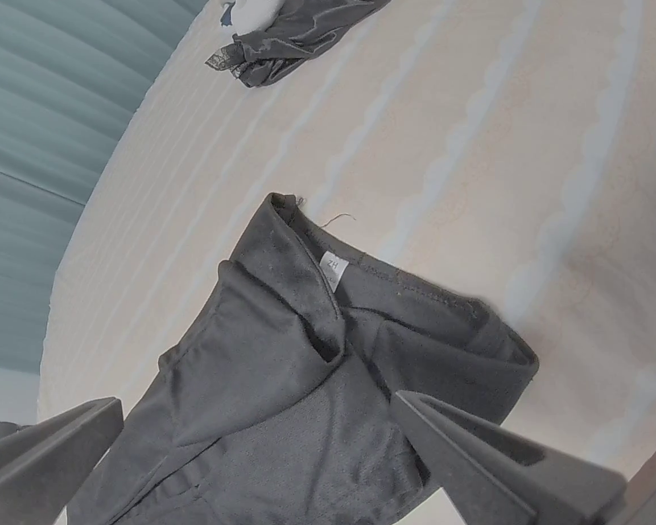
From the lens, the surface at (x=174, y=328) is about 28.9 cm away.
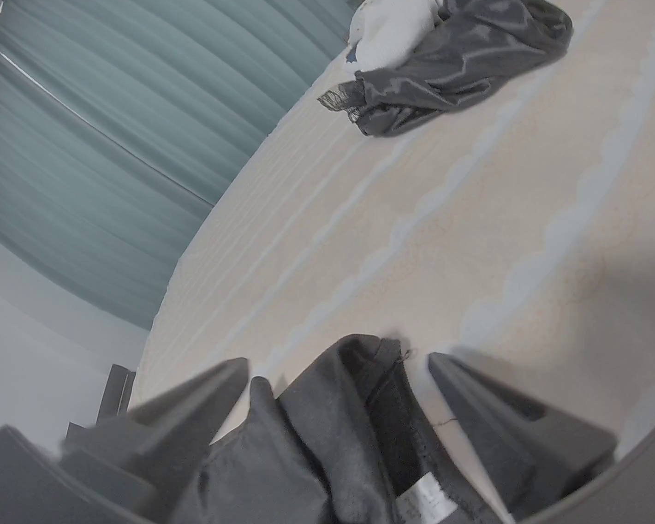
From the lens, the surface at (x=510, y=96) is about 12.2 cm away.
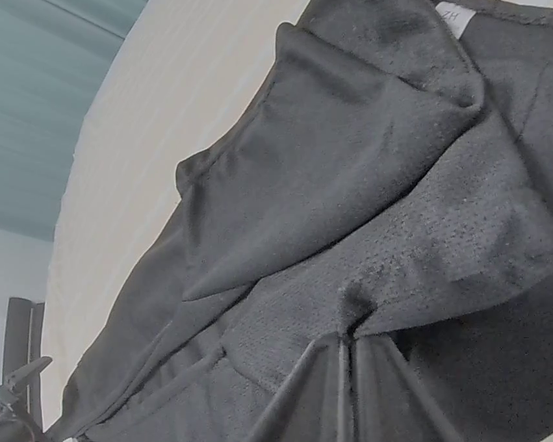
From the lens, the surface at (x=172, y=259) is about 24.2 cm away.
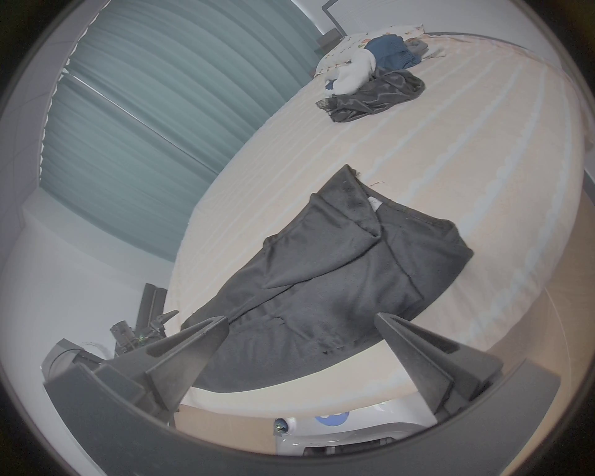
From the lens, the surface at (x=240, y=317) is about 25.1 cm away.
